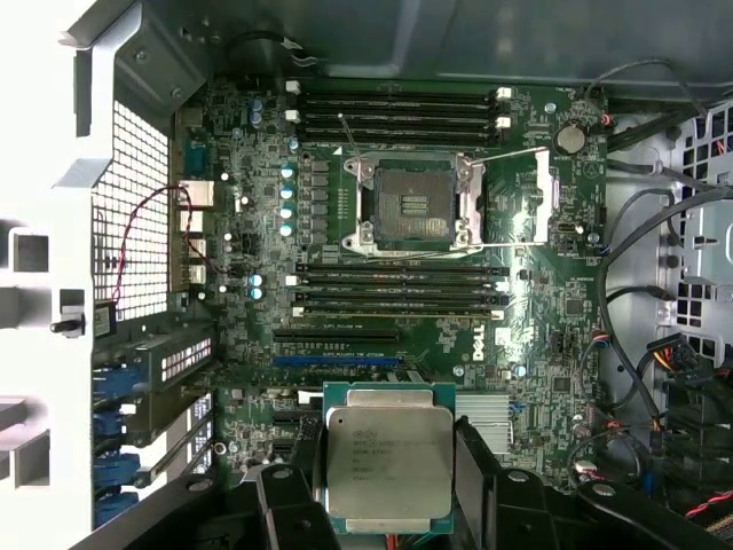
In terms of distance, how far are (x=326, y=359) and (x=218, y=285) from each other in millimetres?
96

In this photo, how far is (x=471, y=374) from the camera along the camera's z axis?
1.107ft

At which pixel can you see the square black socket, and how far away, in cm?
(412, 204), 33.1 cm

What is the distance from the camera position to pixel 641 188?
1.154 feet

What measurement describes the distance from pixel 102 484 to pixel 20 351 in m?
0.201

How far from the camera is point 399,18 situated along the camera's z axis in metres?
0.256

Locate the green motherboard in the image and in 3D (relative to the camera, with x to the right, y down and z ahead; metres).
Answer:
(538, 332), at (0.130, 0.037, 0.338)

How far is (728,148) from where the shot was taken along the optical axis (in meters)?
0.303

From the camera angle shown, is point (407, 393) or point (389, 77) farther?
point (389, 77)

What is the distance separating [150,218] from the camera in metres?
0.266

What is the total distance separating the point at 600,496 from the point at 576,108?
1.021 feet

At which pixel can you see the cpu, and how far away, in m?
(388, 458), 0.150 m

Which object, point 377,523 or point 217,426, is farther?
point 217,426

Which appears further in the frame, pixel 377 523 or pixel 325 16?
pixel 325 16

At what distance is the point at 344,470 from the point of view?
150 mm

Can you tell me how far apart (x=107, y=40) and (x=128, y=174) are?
6.8 centimetres

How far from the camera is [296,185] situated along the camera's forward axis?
0.331 m

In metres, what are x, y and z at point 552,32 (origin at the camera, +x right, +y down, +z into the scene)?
(0.111, -0.147, 0.264)

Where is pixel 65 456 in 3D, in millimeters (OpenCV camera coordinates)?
(-120, 70, 181)

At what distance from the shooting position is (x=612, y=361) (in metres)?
0.351
